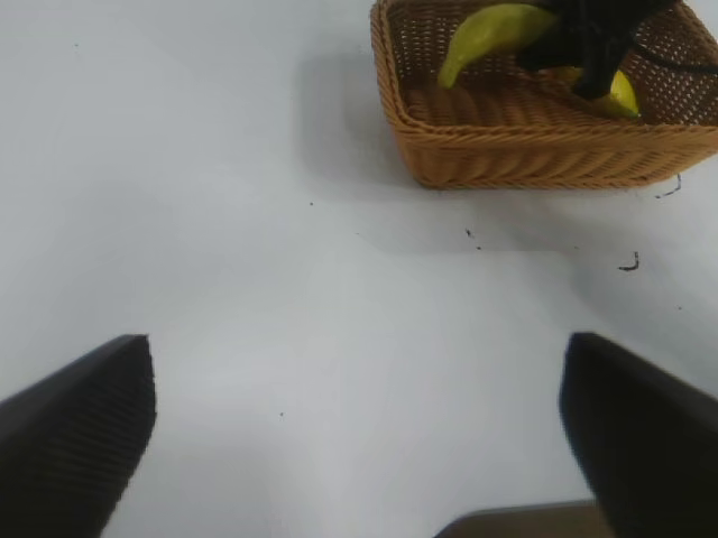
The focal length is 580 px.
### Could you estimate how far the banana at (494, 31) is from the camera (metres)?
0.421 metres

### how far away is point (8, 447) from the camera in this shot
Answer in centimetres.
7.7 centimetres

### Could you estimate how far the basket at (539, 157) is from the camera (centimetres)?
38.9 centimetres

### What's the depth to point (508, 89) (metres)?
0.492 metres

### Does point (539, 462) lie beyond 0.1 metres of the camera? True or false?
True

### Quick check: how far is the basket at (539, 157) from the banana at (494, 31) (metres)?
0.104 metres

